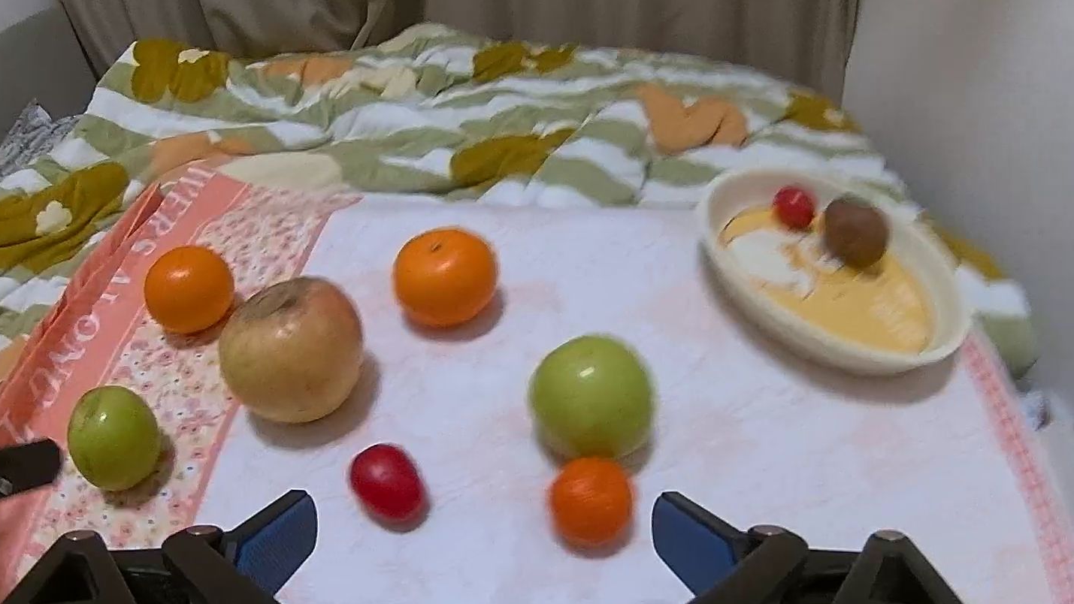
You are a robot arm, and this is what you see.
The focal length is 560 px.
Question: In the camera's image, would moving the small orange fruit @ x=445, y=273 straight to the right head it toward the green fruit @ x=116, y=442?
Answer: no

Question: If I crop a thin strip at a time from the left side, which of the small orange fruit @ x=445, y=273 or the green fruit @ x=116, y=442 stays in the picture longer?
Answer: the small orange fruit

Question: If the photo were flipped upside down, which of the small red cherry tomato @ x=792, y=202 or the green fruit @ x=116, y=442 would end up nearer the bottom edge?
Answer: the small red cherry tomato

